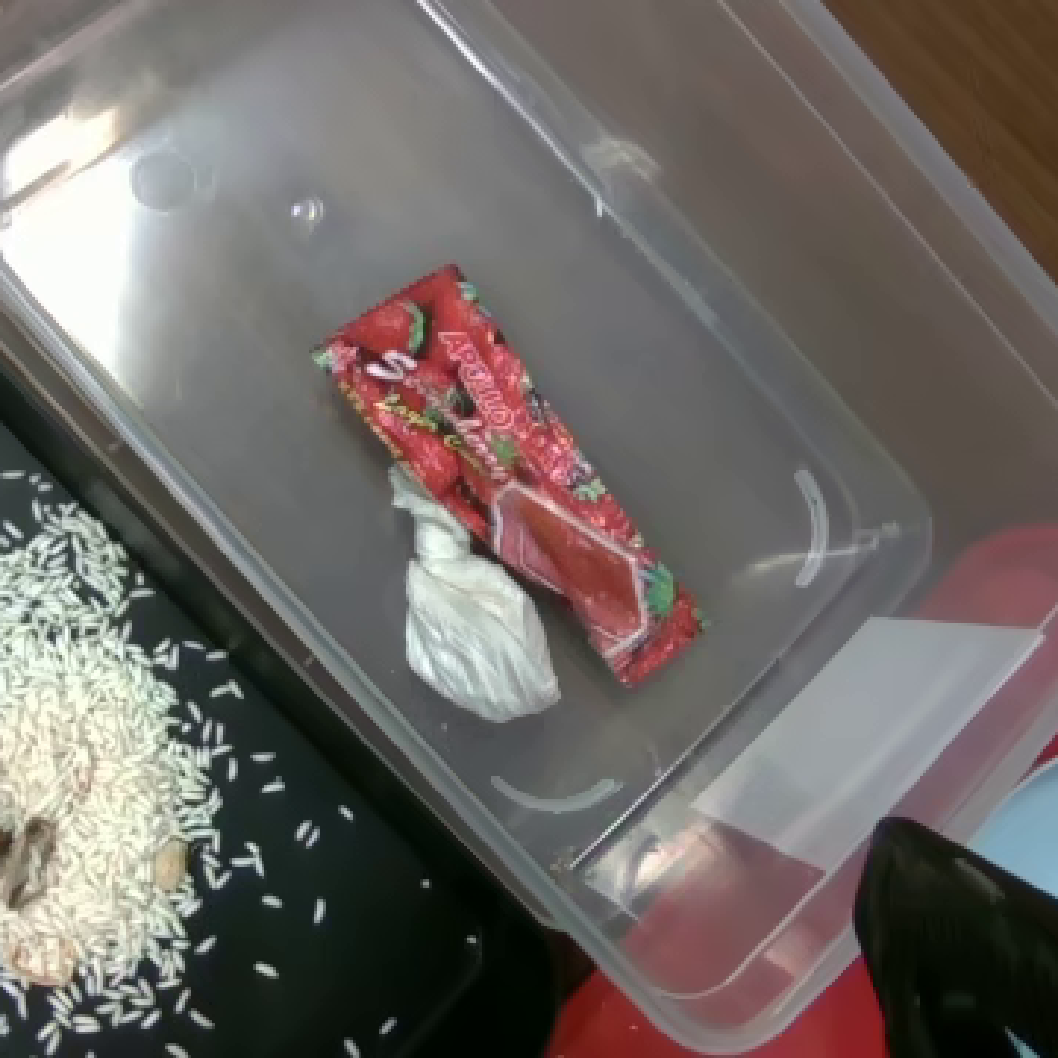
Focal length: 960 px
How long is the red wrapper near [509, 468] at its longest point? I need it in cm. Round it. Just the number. 14
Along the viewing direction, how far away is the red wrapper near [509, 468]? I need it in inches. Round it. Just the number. 11
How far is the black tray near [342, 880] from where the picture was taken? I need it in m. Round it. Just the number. 0.28
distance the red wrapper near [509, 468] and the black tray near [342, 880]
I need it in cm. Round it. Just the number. 13
